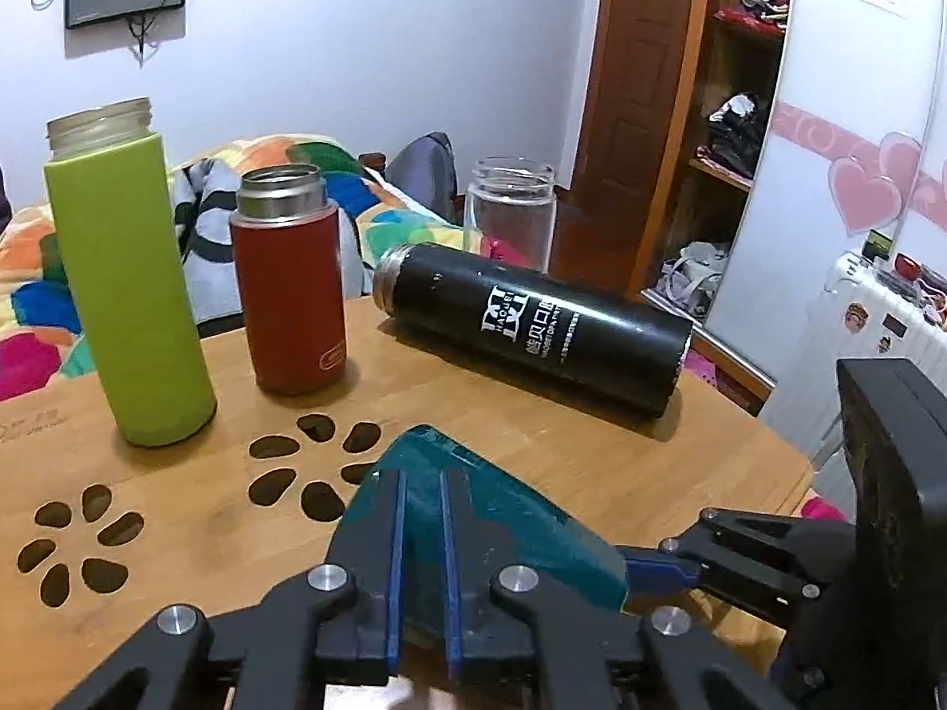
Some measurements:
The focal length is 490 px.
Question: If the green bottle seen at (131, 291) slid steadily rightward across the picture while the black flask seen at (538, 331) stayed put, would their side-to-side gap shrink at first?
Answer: yes

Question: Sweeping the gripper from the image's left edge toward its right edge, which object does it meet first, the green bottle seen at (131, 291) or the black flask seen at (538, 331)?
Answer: the green bottle

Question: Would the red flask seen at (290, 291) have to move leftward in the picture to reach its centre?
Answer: no

